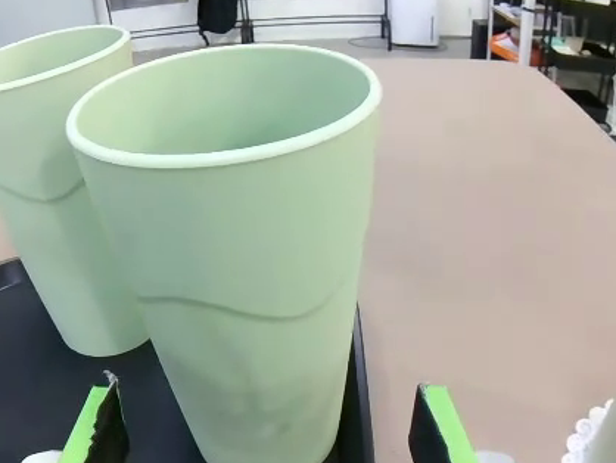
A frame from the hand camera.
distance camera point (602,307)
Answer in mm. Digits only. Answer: 291
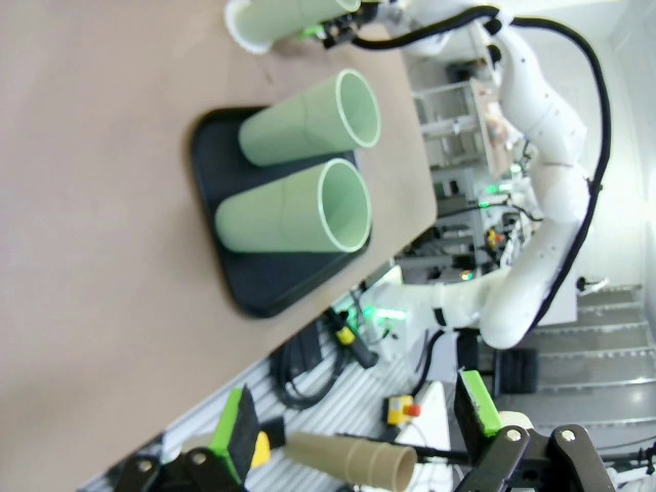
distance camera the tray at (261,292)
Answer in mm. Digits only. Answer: 464
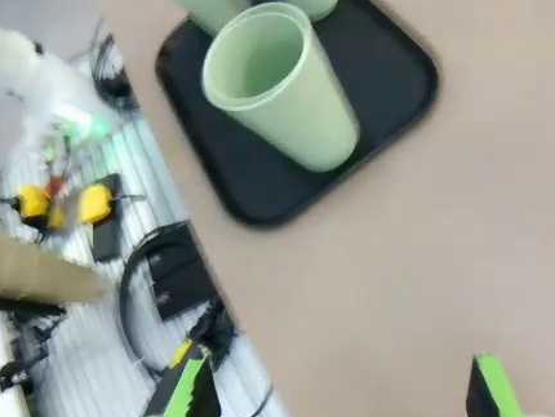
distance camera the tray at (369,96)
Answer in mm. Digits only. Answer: 462
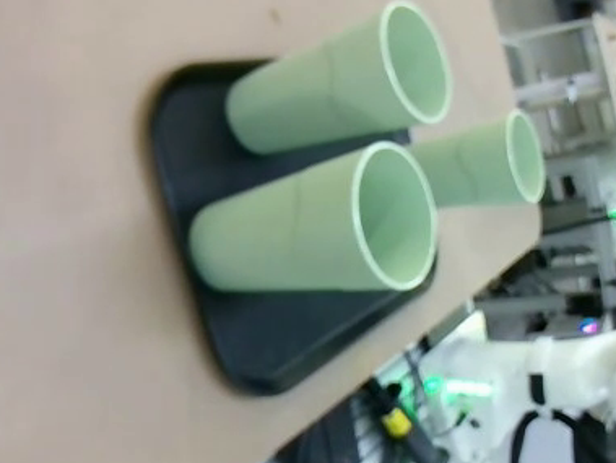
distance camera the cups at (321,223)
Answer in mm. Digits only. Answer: 324
